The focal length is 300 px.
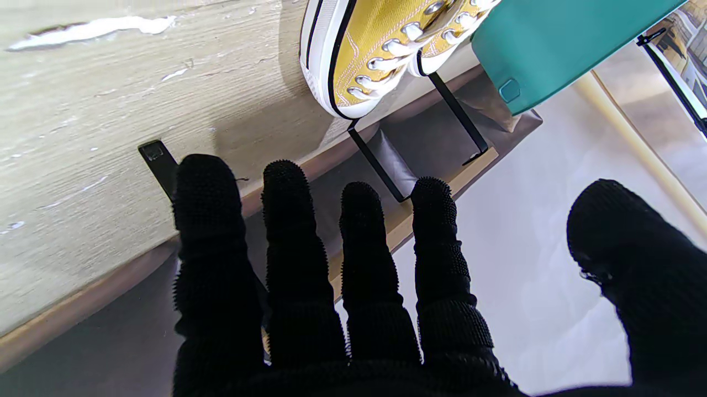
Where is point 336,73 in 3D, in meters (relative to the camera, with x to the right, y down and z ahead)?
(-0.017, -0.083, 0.206)

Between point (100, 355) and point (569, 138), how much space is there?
99.7cm

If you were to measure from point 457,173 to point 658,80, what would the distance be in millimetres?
1072

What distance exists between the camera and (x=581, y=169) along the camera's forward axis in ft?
2.436

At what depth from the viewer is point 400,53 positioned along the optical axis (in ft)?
0.634

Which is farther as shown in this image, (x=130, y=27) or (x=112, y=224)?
(x=112, y=224)

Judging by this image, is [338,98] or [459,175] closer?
[338,98]

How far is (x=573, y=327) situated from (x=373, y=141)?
519 mm

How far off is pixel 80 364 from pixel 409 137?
588 millimetres

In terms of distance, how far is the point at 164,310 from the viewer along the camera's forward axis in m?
0.392

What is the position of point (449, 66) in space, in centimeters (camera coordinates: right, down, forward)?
(16.2, -23.5, 54.8)

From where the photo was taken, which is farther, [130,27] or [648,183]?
[648,183]

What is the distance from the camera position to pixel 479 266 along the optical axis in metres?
0.556

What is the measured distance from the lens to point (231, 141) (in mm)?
280

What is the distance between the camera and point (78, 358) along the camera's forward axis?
34.4 centimetres

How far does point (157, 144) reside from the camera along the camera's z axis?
20.7cm

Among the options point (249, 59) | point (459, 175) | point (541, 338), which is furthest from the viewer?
point (541, 338)

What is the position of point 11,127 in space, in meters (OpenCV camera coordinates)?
(-0.156, -0.030, 0.131)

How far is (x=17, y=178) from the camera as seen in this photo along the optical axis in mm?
158

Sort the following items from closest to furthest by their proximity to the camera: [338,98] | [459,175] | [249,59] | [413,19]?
[413,19] < [249,59] < [338,98] < [459,175]

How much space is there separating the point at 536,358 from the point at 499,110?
50.5 cm

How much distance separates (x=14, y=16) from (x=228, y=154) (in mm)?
204

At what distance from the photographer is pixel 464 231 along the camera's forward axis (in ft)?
1.869
